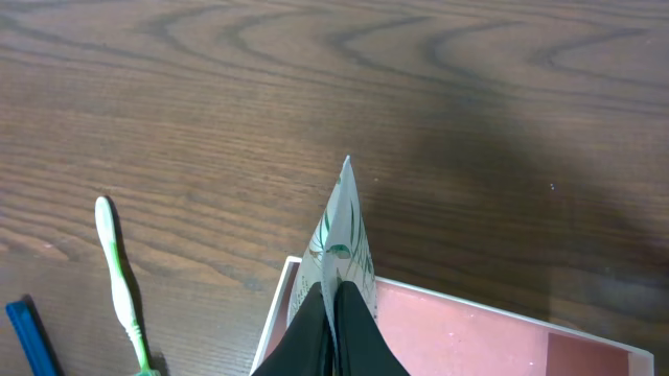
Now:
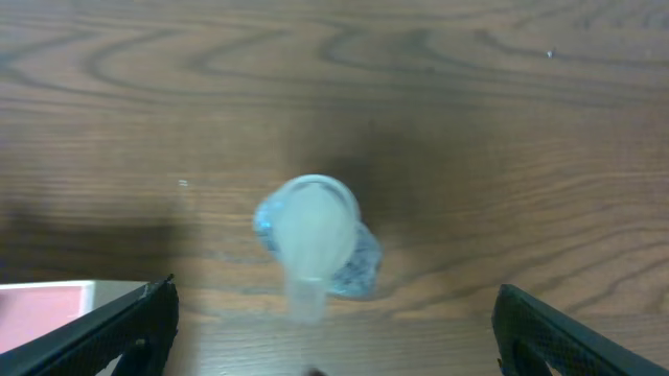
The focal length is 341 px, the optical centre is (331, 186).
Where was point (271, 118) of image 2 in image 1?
[641, 126]
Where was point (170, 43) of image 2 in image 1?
[511, 34]
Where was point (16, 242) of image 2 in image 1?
[382, 229]
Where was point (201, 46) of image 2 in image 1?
[545, 40]
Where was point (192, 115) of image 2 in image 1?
[550, 114]
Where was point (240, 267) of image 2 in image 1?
[636, 289]
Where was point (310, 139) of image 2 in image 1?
out of view
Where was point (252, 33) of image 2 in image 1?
[602, 30]
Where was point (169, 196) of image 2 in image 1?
[539, 200]
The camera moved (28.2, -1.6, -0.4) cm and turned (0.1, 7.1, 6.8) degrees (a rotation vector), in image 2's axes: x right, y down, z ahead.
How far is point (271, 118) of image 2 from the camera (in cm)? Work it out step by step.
In image 1: (641, 126)
Lens distortion: small
Without the rotation = (641, 126) rotated by (-0.1, -7.1, -6.8) degrees = (563, 102)
Parallax in x = 563 - 271 = 292 px
Pixels from centre = 563 - 331 = 232 px
Depth = (focal length * move right - pixels from centre * move ahead) / parallax = (341 * 28.2 - 232 * (-0.4)) / 292 = (9616.2 - (-92.8)) / 292 = 9709 / 292 = 33.2 cm
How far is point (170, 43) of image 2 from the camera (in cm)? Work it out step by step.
In image 1: (511, 34)
Lens distortion: small
Without the rotation = (511, 34) rotated by (-0.1, -7.1, -6.8) degrees = (442, 26)
Parallax in x = 442 - 170 = 272 px
Pixels from centre = 442 - 331 = 111 px
Depth = (focal length * move right - pixels from centre * move ahead) / parallax = (341 * 28.2 - 111 * (-0.4)) / 272 = (9616.2 - (-44.4)) / 272 = 9660.6 / 272 = 35.5 cm
